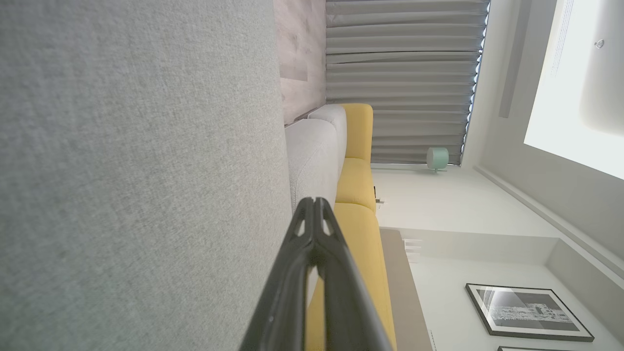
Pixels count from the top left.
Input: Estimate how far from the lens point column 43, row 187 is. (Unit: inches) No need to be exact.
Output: 3in.
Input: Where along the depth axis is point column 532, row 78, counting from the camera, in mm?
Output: 2448mm.
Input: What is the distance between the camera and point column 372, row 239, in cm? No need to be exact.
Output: 138cm.
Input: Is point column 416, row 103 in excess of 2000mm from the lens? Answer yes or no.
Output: Yes.
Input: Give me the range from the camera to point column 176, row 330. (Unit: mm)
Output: 147mm.
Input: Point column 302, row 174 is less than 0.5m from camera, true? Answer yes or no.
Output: No.
